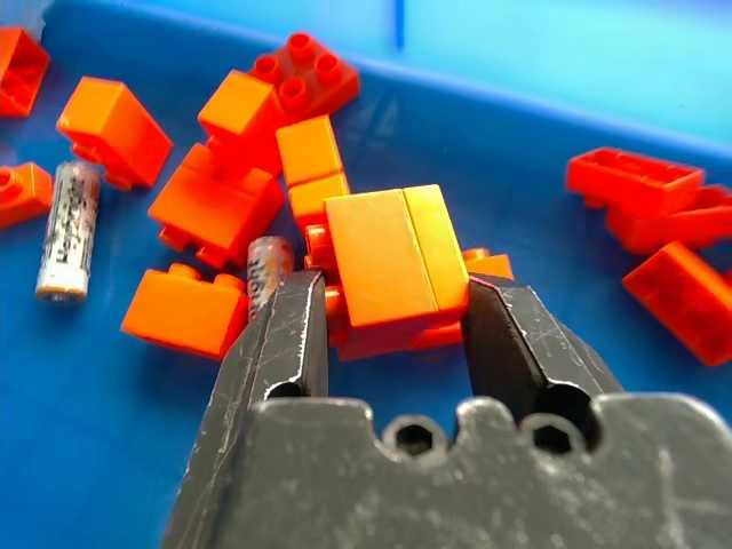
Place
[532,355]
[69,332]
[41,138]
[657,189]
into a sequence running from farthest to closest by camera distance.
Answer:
[41,138] → [69,332] → [657,189] → [532,355]

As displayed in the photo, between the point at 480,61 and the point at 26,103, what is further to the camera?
the point at 26,103

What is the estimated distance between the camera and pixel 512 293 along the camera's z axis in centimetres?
8.4

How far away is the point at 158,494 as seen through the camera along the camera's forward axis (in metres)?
0.121

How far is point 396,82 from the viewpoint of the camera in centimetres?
16.2

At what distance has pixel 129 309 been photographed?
12.6 cm

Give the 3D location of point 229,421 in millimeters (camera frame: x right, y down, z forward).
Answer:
(-18, 20, 61)

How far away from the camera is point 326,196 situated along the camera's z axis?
11.8cm

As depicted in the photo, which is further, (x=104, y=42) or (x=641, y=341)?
(x=104, y=42)

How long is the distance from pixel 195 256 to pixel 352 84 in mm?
81

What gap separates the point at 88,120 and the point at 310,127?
67 millimetres

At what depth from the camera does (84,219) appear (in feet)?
0.473

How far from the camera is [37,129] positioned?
17.2 cm

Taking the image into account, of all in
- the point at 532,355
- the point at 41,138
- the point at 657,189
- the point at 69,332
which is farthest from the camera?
the point at 41,138

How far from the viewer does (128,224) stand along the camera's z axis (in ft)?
0.502

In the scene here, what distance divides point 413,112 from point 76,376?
13.9cm

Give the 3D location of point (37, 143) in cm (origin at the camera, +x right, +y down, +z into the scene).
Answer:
(-12.4, -5.0, 17.0)

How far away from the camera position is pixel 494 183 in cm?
14.8

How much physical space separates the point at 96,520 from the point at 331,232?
0.335 feet

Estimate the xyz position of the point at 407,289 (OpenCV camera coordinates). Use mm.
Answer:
(10, 3, 94)

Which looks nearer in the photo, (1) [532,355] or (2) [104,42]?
(1) [532,355]

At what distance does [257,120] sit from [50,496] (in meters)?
0.121

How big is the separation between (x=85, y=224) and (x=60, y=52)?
95mm
